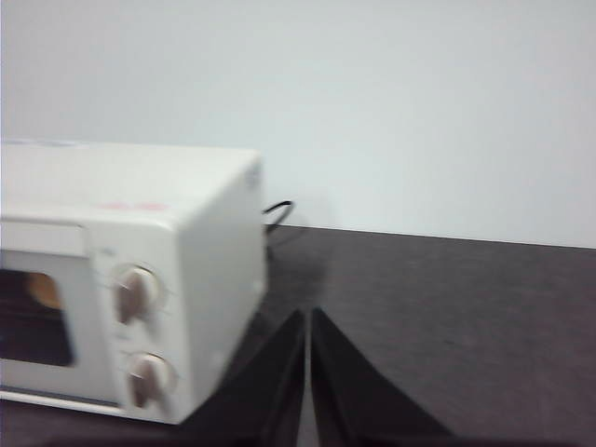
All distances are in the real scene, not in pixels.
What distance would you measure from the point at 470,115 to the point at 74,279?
22.57 inches

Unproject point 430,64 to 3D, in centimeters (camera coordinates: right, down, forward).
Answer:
(18.5, -23.3, 62.2)

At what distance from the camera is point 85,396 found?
349mm

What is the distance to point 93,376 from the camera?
1.107 feet

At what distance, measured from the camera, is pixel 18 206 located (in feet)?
0.95

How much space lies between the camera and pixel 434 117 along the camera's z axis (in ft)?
2.13

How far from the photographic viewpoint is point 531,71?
0.60 meters

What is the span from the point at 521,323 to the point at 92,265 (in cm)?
46.7

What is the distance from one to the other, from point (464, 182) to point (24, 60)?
2.539 feet

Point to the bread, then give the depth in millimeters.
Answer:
(43, 291), 313 millimeters

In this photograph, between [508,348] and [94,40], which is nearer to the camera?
[508,348]

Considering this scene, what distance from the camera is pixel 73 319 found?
0.32 meters

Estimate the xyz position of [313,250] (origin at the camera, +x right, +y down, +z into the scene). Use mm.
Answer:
(13, 46, 675)

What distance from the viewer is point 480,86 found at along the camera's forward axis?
62.2cm

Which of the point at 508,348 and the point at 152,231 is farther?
the point at 508,348

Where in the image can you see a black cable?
[286, 204]

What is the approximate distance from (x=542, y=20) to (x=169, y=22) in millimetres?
546

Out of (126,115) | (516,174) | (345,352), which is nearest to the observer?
(345,352)

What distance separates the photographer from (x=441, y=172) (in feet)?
2.23
